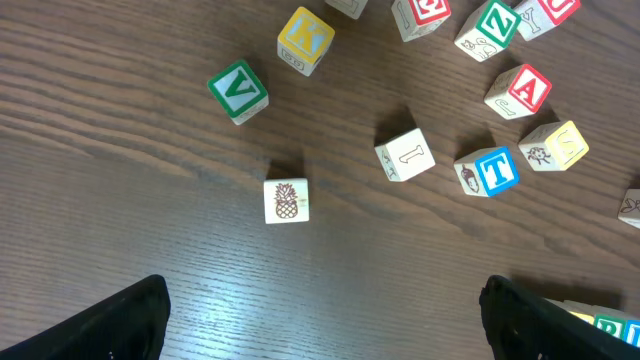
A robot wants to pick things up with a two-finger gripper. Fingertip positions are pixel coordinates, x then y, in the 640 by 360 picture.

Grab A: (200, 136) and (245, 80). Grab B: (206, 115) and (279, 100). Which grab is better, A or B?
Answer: B

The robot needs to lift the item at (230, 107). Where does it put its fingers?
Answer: [[211, 117], [270, 77]]

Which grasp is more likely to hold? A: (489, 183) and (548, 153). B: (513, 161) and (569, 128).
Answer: B

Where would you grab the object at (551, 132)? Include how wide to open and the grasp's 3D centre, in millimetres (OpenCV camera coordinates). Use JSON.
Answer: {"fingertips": [[528, 119], [555, 175]], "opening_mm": 54, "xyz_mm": [189, -28, 276]}

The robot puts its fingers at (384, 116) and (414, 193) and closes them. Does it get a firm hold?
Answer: Yes

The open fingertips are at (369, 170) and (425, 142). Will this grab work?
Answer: Yes

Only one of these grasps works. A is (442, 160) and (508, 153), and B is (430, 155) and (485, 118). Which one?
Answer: A

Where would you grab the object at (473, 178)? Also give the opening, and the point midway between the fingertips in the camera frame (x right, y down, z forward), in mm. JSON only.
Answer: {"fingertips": [[451, 209], [490, 127]], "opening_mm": 77, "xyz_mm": [123, -10, 267]}

